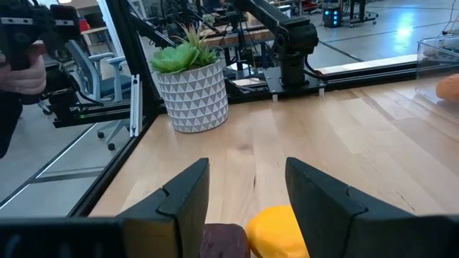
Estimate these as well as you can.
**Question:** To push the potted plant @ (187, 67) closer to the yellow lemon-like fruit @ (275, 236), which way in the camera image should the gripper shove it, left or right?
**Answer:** Right.

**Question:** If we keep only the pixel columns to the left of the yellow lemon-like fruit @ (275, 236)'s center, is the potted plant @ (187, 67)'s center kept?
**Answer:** Yes.

